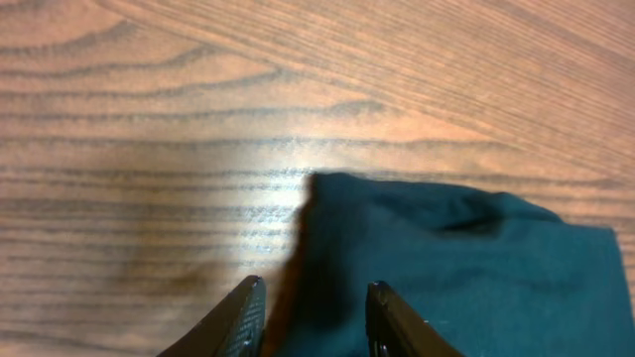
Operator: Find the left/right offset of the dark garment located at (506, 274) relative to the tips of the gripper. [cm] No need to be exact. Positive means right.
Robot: 10
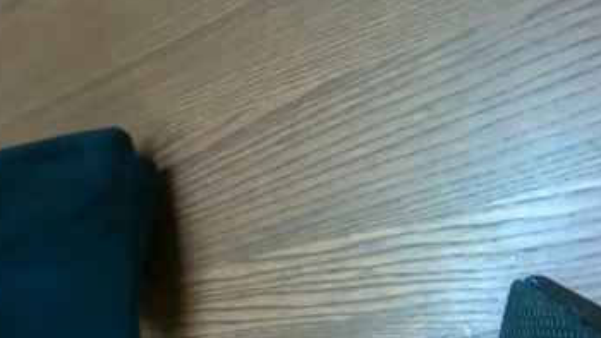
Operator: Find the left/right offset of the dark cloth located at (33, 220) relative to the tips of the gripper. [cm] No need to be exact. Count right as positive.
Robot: -15
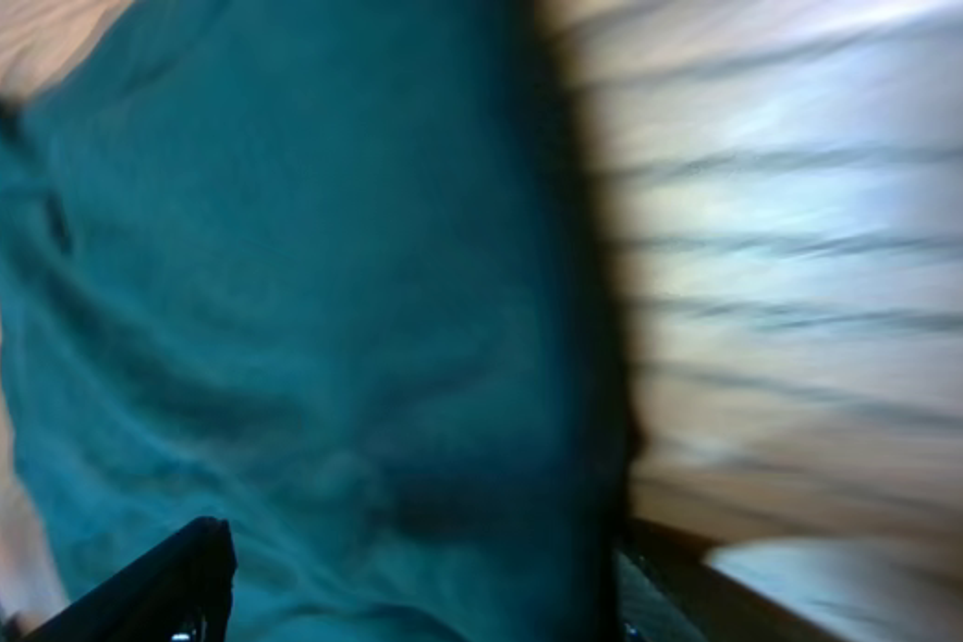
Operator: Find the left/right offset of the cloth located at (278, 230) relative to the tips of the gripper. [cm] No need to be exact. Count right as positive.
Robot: -3
